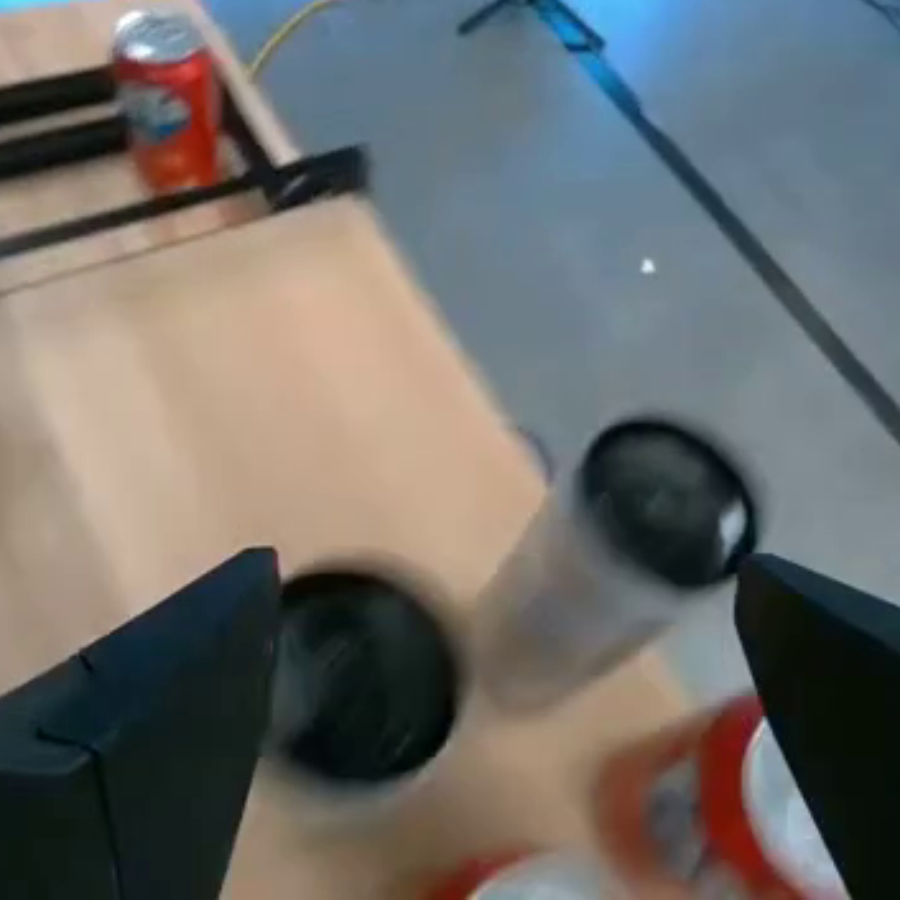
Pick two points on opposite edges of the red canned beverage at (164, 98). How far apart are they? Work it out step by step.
Actual size ≈ 6.6 cm
Endpoints: (120, 108), (218, 88)
Apparent size = sqrt((218 - 120)^2 + (108 - 88)^2) = 100 px
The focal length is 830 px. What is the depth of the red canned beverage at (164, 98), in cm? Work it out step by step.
Depth = focal length * actual size / apparent size = 830 * 6.6 / 100 = 54.8 cm
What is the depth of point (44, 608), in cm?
47.2
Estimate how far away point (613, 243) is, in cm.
190.5
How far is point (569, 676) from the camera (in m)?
0.282
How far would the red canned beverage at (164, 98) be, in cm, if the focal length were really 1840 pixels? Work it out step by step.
Depth = focal length * actual size / apparent size = 1840 * 6.6 / 100 = 121.4 cm
